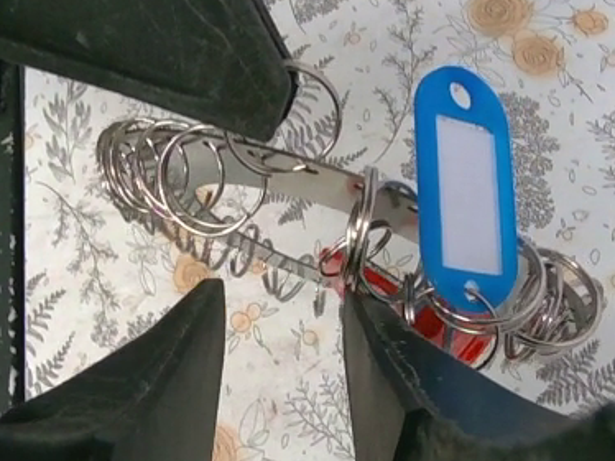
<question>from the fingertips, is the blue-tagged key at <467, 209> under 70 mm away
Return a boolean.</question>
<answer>True</answer>
